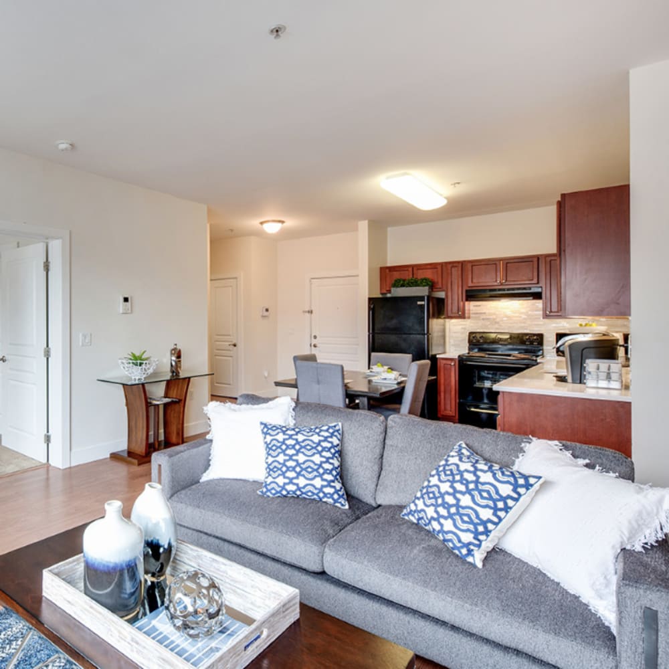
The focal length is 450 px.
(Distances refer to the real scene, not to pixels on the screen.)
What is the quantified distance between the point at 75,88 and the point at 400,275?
4.34 metres

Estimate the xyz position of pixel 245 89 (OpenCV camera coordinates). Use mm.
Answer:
(-514, -1408, 2572)

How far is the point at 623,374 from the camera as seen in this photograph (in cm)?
353

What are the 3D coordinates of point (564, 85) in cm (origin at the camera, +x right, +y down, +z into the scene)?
(133, -144, 259)

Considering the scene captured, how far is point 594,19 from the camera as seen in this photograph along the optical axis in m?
2.01

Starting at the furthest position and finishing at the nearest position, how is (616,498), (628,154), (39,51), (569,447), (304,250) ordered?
(304,250) → (628,154) → (39,51) → (569,447) → (616,498)

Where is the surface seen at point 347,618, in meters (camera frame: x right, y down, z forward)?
(0.05, 1.02, 1.61)

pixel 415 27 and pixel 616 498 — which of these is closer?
pixel 616 498

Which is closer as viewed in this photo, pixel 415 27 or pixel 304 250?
pixel 415 27

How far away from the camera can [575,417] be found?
2.95 m

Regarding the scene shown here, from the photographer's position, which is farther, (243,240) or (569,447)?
(243,240)

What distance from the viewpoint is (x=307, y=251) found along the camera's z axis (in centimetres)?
711

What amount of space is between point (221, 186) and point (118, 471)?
109 inches

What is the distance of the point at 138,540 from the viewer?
123 centimetres

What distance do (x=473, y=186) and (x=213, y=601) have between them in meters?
4.34

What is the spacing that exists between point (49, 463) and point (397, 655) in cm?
393

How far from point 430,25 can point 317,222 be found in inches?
158

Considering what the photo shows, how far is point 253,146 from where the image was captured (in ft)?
11.1

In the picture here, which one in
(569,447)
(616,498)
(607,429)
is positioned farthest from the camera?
(607,429)

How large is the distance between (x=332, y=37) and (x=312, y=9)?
0.22 meters

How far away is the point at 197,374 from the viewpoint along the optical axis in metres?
4.74

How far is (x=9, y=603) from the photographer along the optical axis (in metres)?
1.29

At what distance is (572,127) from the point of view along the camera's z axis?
10.3ft
